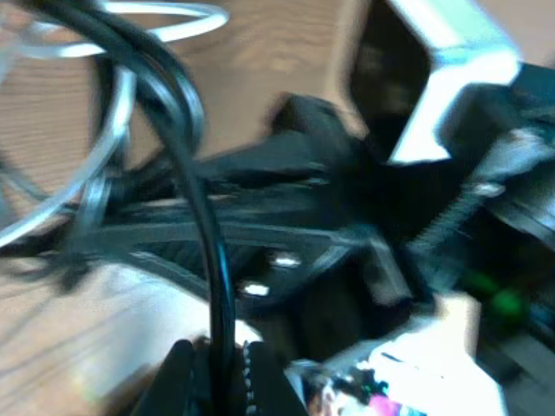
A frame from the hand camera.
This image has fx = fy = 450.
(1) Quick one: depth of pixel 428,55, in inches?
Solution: Around 4.7in
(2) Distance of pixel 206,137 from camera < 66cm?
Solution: Yes
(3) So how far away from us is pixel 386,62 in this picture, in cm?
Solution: Around 13.7cm
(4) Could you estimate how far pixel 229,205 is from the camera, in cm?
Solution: Around 14.4cm
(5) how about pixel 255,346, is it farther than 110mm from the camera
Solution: No
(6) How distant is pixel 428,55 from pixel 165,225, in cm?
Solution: Around 8.5cm
